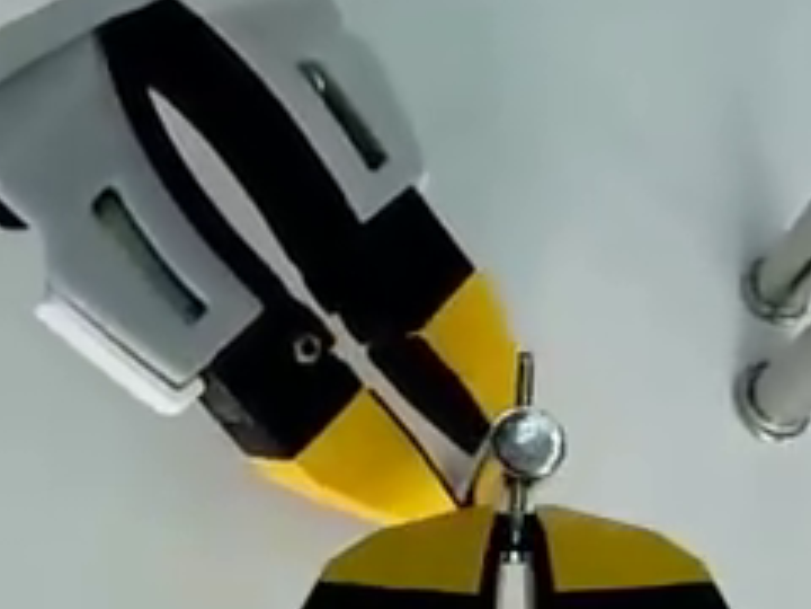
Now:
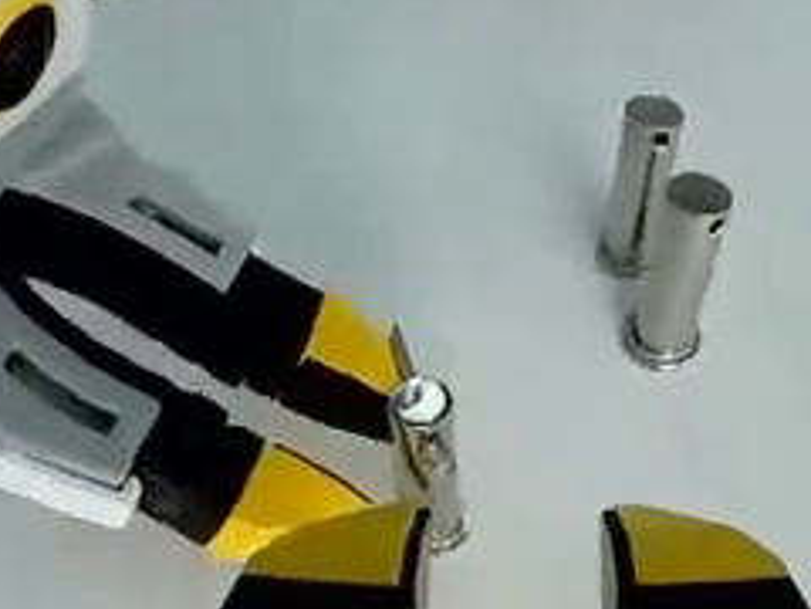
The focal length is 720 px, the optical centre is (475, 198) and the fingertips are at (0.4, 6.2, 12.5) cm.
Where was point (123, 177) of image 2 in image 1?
[305, 30]
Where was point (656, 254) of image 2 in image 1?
out of view
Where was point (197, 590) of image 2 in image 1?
[230, 506]
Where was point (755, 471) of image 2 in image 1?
out of view
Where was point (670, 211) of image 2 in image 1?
out of view
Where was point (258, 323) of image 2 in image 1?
[397, 270]
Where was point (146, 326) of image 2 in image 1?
[268, 213]
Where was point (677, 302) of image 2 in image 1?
out of view
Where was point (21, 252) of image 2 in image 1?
[159, 65]
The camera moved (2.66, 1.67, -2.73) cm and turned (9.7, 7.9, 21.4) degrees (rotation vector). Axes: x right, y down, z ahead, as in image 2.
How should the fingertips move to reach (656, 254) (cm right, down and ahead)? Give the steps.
Same point in image 1: out of view, so can't triangulate
Depth ≈ 20.5 cm
Right of the camera = (x - centre x) × depth / focal length = (656 - 475) × 20.5 / 720 = 5.2 cm
Down from the camera = (y - centre y) × depth / focal length = (254 - 198) × 20.5 / 720 = 1.6 cm
Offset = (right, down, depth) - fingertips = (5.2, 1.6, 20.5) - (0.4, 6.2, 12.5) = (4.8, -4.6, 8.0) cm
Would the fingertips close on that exact spot? no
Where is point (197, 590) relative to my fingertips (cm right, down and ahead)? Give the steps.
Same point in image 1: (230, 506)
Lens distortion: too large to triangulate
Depth ≈ 16.3 cm
Right of the camera ≈ -7.5 cm
Down from the camera ≈ 10.6 cm
Offset = (right, down, depth) - fingertips = (-7.5, 10.6, 16.3) - (0.4, 6.2, 12.5) = (-7.9, 4.4, 3.8) cm
Would the fingertips close on that exact spot? no
